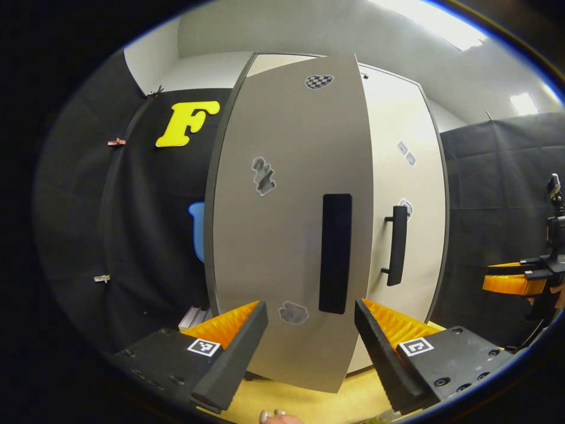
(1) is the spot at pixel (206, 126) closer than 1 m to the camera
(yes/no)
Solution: yes
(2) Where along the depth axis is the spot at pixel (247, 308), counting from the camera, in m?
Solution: 0.127 m
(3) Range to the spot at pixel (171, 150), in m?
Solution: 0.714 m
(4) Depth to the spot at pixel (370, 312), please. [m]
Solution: 0.105 m
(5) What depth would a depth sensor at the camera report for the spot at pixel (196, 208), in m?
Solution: 0.760 m
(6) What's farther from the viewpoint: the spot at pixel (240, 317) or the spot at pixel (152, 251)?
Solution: the spot at pixel (152, 251)
